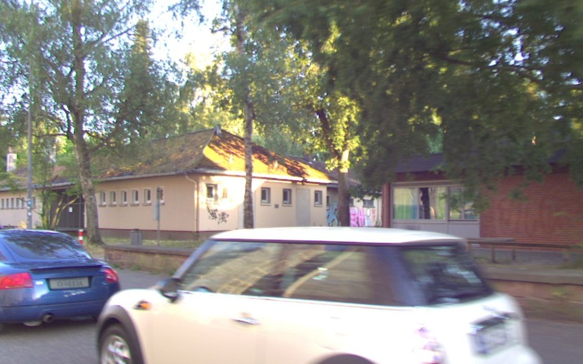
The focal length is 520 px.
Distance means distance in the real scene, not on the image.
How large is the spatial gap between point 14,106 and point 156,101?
507cm

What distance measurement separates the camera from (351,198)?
2722 cm

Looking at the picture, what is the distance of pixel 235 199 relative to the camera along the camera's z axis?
25427 millimetres

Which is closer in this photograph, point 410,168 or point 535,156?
point 410,168

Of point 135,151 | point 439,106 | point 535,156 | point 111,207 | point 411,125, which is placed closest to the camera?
point 411,125

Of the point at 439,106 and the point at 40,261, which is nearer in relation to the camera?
the point at 40,261

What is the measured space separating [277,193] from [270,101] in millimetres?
12407

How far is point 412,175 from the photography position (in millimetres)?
10253

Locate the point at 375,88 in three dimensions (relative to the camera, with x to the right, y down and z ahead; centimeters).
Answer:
(166, -177, 1018)

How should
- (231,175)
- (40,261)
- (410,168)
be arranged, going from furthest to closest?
(231,175) → (410,168) → (40,261)

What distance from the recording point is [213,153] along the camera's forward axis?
2646cm

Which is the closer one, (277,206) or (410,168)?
(410,168)

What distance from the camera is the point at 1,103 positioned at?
17968 mm

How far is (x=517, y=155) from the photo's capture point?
601 inches

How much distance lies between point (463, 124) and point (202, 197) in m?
14.7

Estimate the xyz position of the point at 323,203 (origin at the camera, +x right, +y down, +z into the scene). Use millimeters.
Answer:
(1862, 1227, 30111)

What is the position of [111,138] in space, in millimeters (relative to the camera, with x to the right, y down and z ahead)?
(-6271, -1473, 18263)

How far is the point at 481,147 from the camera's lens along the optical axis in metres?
14.5

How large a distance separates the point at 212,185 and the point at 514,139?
559 inches

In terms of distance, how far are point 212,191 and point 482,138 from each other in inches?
568

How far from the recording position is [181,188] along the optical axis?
2489cm

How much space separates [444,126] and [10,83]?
14.7 meters

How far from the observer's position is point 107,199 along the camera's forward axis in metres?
29.8
